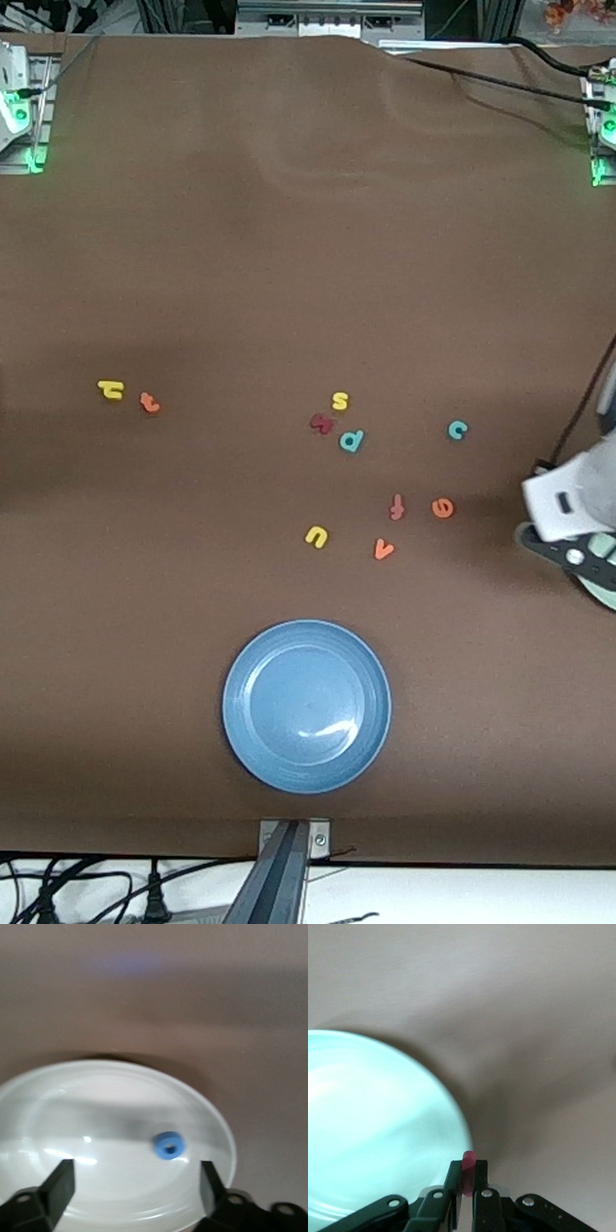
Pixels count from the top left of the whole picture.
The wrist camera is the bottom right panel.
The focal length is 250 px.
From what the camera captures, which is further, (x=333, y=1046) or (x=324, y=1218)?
(x=324, y=1218)

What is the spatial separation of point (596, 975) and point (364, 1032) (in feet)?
0.598

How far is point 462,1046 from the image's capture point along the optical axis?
19.8cm

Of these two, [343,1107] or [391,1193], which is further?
[391,1193]

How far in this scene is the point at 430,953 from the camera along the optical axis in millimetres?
180

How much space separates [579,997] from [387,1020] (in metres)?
0.148

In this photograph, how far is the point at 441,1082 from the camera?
0.676ft

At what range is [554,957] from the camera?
178mm

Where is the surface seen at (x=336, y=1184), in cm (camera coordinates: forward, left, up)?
(22.8, 11.1, -9.4)

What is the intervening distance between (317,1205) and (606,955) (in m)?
0.318

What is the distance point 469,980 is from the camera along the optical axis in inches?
7.26

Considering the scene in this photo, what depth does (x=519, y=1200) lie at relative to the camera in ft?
0.359

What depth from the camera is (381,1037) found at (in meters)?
0.197

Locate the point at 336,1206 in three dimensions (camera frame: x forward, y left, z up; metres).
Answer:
(0.234, 0.113, -0.117)

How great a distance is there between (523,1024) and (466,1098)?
0.249 feet

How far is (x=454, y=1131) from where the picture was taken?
0.640 ft

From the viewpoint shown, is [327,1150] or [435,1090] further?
[327,1150]
